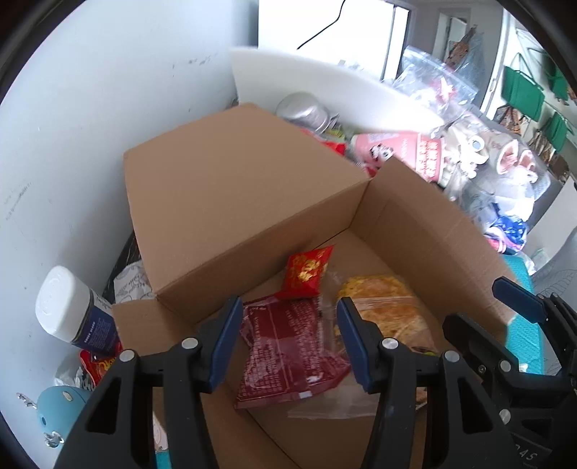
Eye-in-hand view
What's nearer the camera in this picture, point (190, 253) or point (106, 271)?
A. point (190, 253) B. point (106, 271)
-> A. point (190, 253)
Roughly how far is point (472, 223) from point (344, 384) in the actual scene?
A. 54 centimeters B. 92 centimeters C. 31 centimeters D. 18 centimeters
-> D. 18 centimeters
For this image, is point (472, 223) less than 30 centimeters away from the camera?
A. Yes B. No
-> A. Yes
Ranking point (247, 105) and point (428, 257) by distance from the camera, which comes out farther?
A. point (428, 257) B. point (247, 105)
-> B. point (247, 105)
